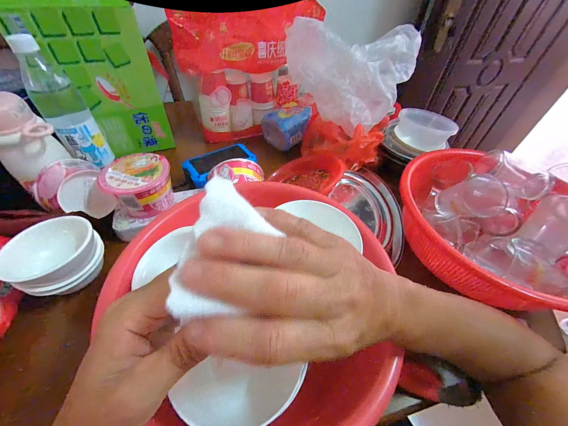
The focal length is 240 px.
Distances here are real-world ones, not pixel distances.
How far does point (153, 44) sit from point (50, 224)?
67.7 centimetres

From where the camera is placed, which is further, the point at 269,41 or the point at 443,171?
the point at 269,41

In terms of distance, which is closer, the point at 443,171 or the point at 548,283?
the point at 548,283

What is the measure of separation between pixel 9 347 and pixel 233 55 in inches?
22.49

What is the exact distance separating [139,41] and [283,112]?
299 millimetres

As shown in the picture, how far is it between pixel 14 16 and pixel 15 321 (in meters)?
0.424

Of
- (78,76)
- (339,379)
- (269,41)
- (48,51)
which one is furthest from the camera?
(269,41)

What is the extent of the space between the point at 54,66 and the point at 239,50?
317 mm

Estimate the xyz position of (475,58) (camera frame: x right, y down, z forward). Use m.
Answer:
(0.779, -0.628, 0.997)

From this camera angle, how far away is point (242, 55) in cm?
50.6

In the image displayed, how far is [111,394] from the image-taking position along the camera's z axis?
129 millimetres

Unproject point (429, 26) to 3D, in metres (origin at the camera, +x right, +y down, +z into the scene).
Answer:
(0.511, -0.655, 0.861)

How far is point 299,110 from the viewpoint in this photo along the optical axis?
572 millimetres

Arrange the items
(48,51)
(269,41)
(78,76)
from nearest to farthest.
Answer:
(48,51) → (78,76) → (269,41)

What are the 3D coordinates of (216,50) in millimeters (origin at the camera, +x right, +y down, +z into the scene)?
(-134, -326, 490)

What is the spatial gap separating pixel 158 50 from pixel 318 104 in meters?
0.588

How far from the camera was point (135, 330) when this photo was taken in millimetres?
138

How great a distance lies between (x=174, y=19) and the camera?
449mm

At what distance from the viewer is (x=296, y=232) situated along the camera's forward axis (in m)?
0.148

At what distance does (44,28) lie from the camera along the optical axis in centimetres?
37.6

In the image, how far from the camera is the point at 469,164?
1.365ft

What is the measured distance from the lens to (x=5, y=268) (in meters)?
0.281

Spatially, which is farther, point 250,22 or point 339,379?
point 250,22
